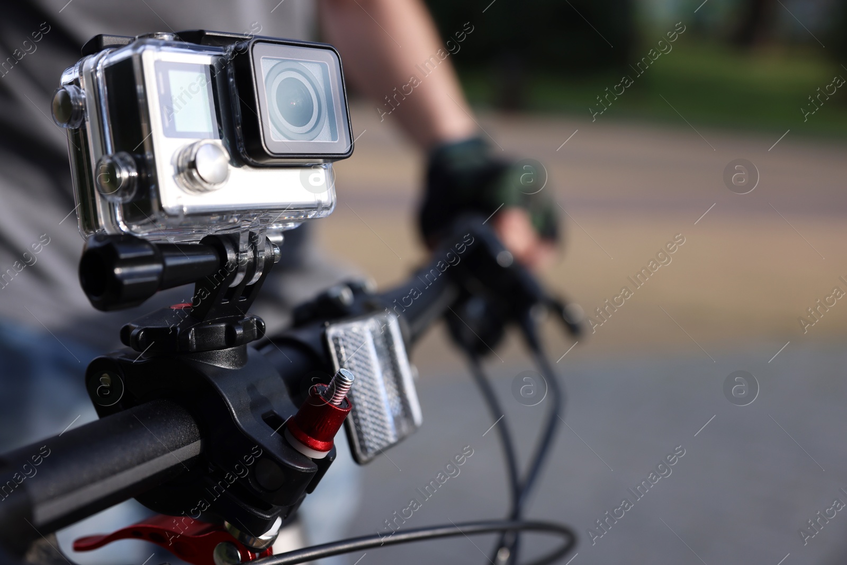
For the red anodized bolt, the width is 12 mm.
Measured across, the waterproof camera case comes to 75 mm.
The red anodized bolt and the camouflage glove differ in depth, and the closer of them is the red anodized bolt.
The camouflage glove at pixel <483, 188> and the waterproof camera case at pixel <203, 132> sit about 323 mm from each other.
